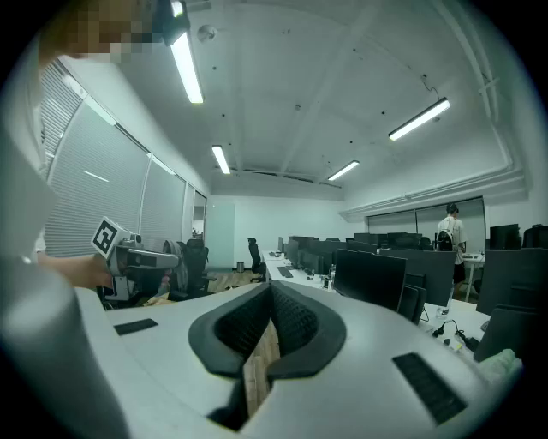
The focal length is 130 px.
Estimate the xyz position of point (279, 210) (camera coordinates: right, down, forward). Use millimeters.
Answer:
(190, -234, 4363)

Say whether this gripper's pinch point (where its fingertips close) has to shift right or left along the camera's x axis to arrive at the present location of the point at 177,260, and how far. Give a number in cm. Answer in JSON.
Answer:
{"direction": "left", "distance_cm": 18.9}

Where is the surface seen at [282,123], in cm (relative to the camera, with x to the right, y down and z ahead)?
(19.2, -198.4, 240.1)

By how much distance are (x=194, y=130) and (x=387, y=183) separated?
5.136m

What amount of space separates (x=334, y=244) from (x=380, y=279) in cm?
107.8

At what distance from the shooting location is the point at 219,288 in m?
2.577

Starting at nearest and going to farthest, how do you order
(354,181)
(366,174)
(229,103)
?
1. (229,103)
2. (366,174)
3. (354,181)

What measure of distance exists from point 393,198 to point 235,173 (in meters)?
4.722

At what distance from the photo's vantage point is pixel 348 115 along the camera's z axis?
186.8cm

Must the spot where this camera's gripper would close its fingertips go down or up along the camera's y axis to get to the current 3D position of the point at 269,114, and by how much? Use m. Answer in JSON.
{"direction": "up", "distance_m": 2.086}

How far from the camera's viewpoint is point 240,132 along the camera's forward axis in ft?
8.872

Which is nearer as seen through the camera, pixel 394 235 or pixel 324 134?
pixel 324 134

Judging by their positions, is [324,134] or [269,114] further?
[324,134]

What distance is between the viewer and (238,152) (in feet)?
10.581

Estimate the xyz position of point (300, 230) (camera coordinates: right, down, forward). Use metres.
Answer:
(0.921, 0.436, 4.347)

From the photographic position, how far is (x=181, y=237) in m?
2.322

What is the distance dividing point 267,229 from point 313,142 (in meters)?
2.855

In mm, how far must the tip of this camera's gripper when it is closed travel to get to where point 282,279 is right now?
1512

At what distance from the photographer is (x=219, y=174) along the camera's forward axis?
13.895 ft

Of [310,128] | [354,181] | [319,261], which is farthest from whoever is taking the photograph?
[354,181]

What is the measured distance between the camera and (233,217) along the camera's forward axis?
4075mm

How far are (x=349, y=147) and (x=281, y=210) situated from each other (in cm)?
277.0

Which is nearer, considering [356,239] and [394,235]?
[394,235]

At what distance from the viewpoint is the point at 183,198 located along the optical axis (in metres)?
2.399

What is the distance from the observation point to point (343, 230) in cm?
458.8

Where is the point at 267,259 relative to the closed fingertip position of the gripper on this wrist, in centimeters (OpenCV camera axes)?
(-12.1, 78.8, 241.7)

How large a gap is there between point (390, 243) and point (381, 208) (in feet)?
3.366
